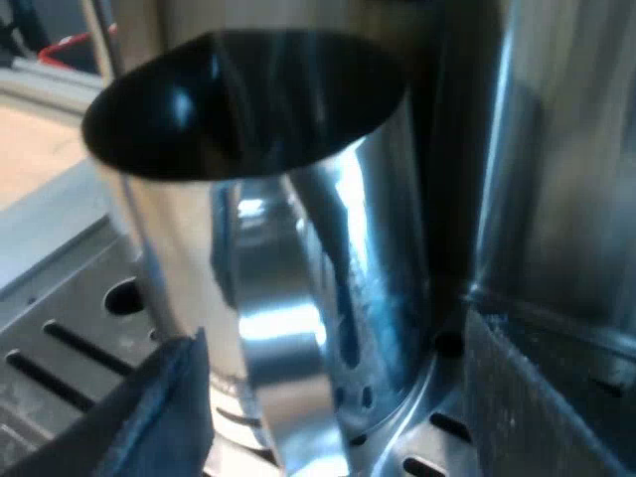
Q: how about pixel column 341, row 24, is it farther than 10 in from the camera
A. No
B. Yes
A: A.
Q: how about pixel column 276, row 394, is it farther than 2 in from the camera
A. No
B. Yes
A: B.
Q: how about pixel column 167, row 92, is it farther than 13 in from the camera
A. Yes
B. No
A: B.
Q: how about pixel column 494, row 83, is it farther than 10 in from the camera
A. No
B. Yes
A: A.
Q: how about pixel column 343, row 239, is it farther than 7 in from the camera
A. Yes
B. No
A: B.
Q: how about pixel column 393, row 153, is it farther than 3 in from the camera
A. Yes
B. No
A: A.
